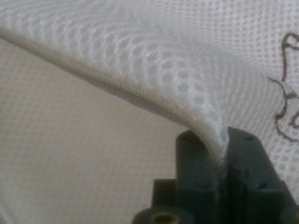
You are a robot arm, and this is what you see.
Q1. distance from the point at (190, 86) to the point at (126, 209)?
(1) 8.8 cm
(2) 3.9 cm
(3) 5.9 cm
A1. 1

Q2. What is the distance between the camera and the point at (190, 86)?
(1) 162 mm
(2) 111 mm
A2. 2

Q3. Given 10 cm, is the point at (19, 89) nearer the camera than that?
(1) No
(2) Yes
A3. 1

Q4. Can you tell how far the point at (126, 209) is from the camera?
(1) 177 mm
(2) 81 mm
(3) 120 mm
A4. 1

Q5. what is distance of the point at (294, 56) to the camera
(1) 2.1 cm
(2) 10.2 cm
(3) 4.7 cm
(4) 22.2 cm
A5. 4

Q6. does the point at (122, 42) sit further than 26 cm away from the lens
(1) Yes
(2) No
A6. 2

